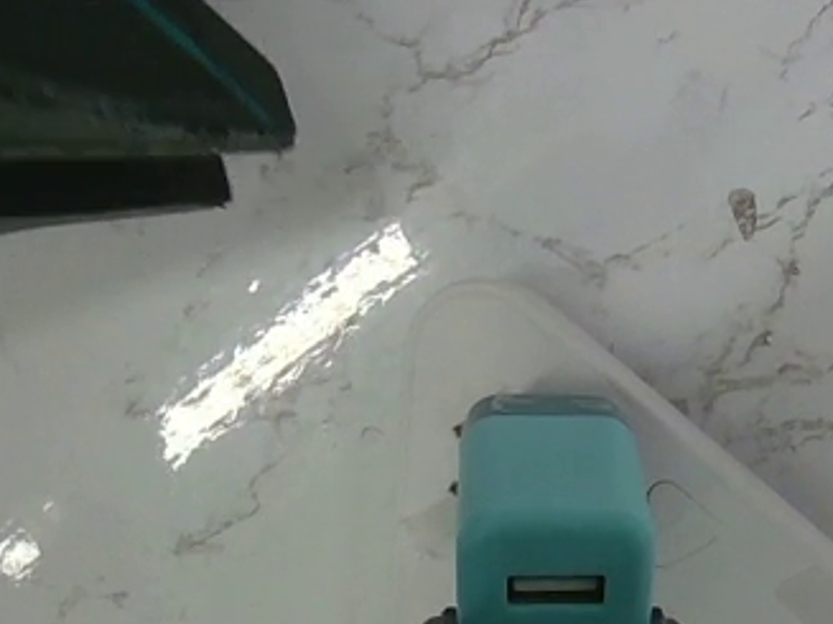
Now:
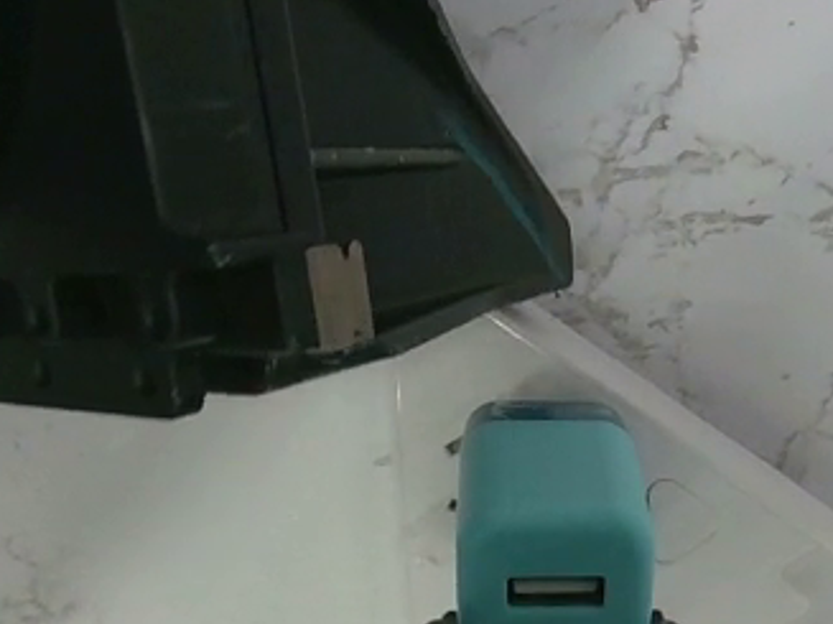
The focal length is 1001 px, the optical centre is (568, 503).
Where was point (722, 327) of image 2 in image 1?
[819, 526]
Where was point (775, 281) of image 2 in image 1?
out of view
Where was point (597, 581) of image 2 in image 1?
moved
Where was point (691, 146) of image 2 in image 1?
[791, 359]
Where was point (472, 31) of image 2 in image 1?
[590, 258]
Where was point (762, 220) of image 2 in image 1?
out of view
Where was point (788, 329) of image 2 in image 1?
out of view
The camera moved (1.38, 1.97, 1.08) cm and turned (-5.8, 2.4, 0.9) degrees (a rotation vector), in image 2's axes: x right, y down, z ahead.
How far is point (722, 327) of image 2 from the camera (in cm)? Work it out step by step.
Match in image 1: (819, 526)
Lens distortion: small
Without the rotation = (819, 526) rotated by (5.8, -2.4, -0.9) degrees = (775, 421)
Shift in y = 421 - 327 = 94 px
Pixels from centre = 421 - 503 = -82 px
Depth = (focal length * move down - pixels from centre * move ahead) / shift = (1001 * 1.97 - (-82) * 1.08) / 94 = (1971.97 - (-88.56)) / 94 = 2060.53 / 94 = 21.9 cm
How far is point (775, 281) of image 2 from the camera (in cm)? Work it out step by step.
Match in image 1: out of view, so can't triangulate
Depth ~ 21.5 cm
